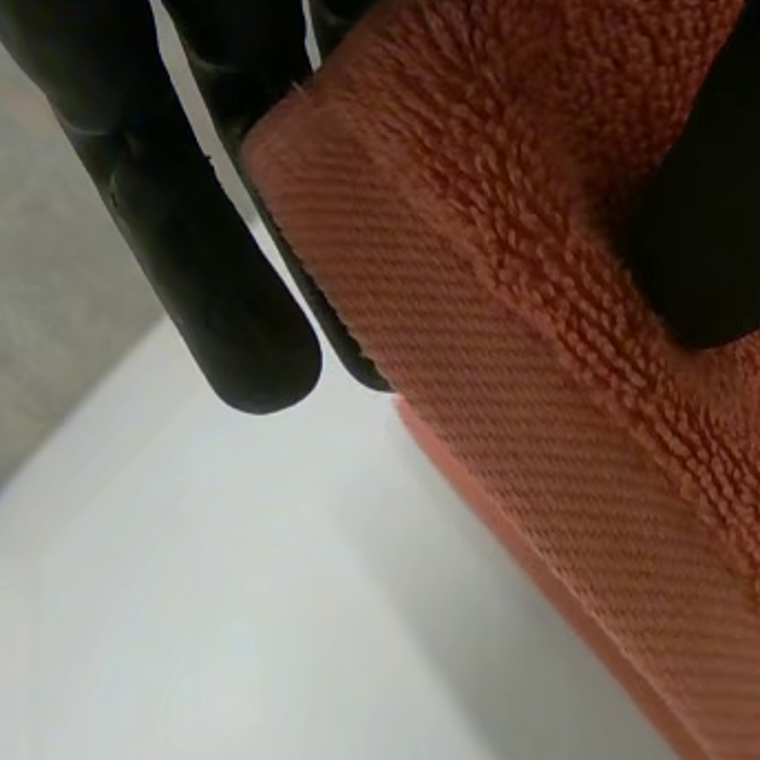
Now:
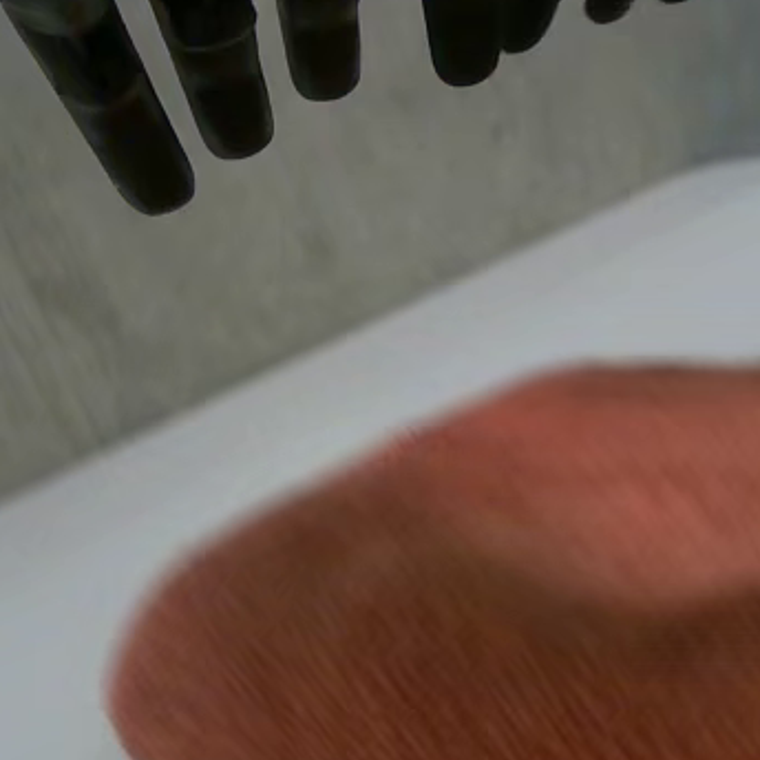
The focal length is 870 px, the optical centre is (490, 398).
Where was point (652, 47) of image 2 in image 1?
out of view
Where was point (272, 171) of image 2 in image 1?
out of view
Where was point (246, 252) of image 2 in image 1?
out of view
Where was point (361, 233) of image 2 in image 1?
out of view
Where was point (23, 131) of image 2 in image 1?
out of view
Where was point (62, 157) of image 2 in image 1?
out of view
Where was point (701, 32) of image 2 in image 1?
out of view
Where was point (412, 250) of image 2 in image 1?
out of view
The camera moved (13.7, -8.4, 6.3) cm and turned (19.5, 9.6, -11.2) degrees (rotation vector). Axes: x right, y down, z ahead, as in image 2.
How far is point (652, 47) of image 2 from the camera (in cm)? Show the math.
Match in image 1: out of view, so can't triangulate
Depth: about 81.7 cm
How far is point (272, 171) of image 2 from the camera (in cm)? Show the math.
Match in image 1: out of view, so can't triangulate
Depth: about 64.3 cm
